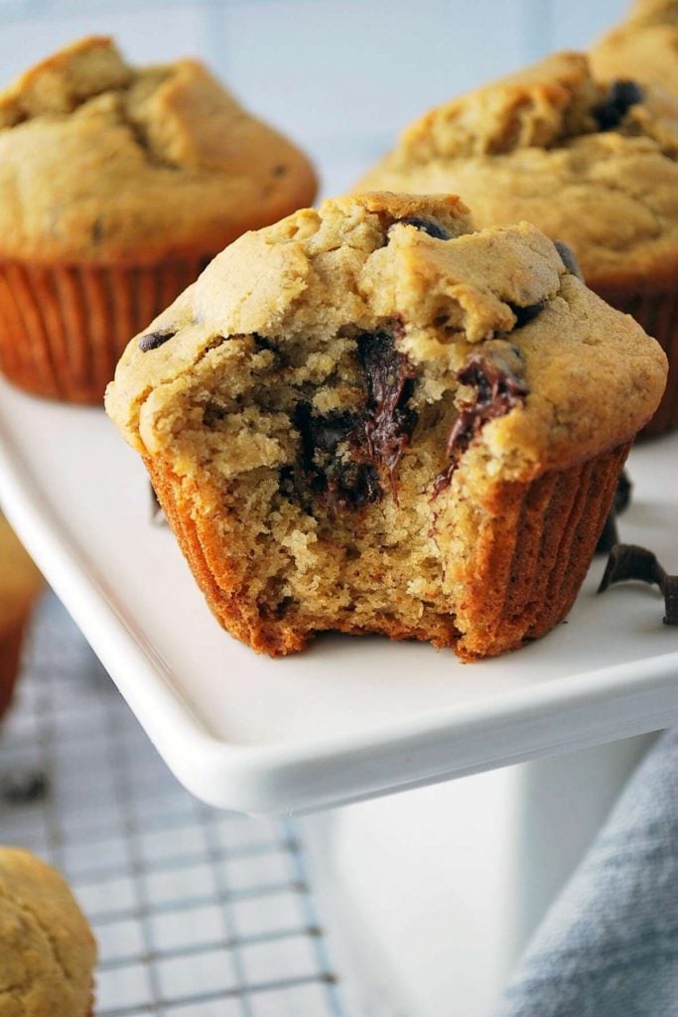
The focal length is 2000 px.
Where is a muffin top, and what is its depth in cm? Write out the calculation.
Position in the image: (427, 320)
Edges: (126, 352), (650, 340)
Span in pixels = √((650 - 126)² + (352 - 340)²) = 524 px
Real span ≈ 7.3 cm
Distance from the camera = focal length × real span / span in pixels = 2000 × 7.3 / 524 = 27.9 cm
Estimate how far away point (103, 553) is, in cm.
31.2
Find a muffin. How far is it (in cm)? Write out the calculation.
Position in the image: (387, 425)
Edges: (123, 429), (651, 413)
Span in pixels = √((651 - 123)² + (429 - 413)²) = 528 px
Real span ≈ 7.4 cm
Distance from the camera = focal length × real span / span in pixels = 2000 × 7.4 / 528 = 28.0 cm
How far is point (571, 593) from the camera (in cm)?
29.3
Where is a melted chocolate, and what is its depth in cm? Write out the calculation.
Position in the image: (358, 431)
Edges: (325, 503), (397, 352)
Span in pixels = √((397 - 325)² + (503 - 352)²) = 167 px
Real span ≈ 2.3 cm
Distance from the camera = focal length × real span / span in pixels = 2000 × 2.3 / 167 = 27.5 cm
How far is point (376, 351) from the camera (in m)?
0.276
